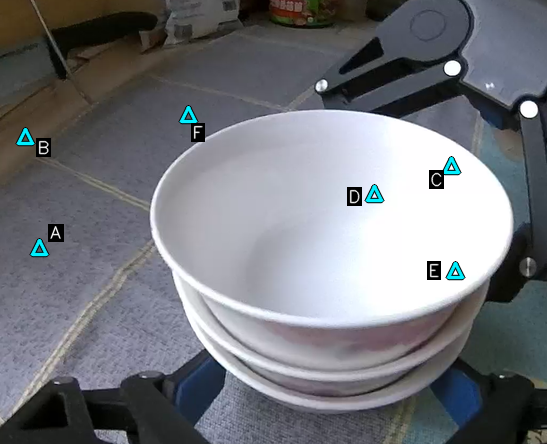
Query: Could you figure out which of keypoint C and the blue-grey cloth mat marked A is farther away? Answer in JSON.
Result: {"answer": "blue-grey cloth mat marked A"}
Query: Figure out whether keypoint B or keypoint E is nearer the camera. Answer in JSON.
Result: {"answer": "keypoint E"}
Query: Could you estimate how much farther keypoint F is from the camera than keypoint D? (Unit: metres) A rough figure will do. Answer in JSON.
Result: {"answer_m": 0.17}
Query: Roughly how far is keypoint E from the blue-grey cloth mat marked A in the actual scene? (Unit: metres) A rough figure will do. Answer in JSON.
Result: {"answer_m": 0.23}
